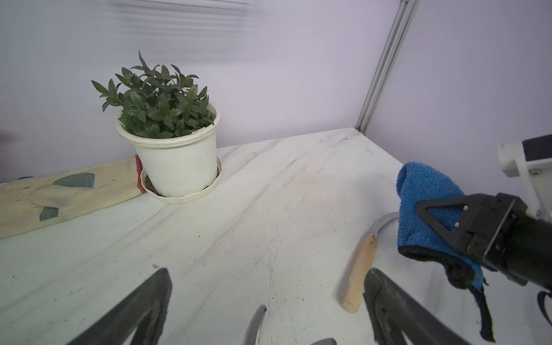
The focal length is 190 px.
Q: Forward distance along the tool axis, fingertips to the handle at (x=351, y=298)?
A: 9.7cm
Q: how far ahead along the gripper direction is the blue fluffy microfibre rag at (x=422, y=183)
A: 18.7cm
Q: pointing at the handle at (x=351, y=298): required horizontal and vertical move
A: 10.8cm right and 17.6cm down
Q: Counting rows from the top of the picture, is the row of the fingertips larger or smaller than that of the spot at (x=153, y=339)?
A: smaller
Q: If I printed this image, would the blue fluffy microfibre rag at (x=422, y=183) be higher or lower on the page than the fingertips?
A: higher
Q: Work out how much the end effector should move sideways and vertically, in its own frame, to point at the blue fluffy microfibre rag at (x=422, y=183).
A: 22.6cm right and 6.0cm down
